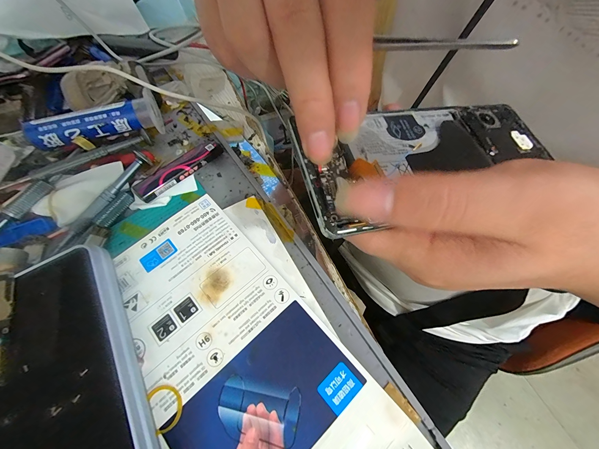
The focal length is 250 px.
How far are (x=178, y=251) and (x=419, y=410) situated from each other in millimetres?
190

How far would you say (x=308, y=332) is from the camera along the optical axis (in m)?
0.163

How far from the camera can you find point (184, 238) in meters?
0.191

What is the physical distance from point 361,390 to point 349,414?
0.014 meters

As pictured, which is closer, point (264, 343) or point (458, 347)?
point (264, 343)

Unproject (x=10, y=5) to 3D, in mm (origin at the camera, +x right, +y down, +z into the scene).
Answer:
(-313, -238, 274)

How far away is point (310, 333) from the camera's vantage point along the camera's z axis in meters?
0.162

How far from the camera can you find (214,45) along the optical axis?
4.85 inches

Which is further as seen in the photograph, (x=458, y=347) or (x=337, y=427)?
(x=458, y=347)

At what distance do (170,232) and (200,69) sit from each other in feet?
0.751

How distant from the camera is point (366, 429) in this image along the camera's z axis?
14.2cm

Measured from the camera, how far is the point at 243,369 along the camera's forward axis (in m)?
0.155

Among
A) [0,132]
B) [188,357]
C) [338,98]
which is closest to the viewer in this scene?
[338,98]

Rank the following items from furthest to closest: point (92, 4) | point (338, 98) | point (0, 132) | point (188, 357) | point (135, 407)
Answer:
point (92, 4)
point (0, 132)
point (188, 357)
point (135, 407)
point (338, 98)

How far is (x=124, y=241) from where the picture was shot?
202 mm

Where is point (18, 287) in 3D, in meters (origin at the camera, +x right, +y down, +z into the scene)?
(-0.174, 0.039, 0.156)

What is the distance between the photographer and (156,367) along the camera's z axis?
156 mm

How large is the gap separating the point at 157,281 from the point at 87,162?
0.432 ft

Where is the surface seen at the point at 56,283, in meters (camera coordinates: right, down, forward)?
(-0.154, 0.037, 0.160)

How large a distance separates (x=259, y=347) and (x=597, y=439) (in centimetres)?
118.2

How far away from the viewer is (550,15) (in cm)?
15.6

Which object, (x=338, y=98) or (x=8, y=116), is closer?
(x=338, y=98)

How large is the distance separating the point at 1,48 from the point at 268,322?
0.419 m
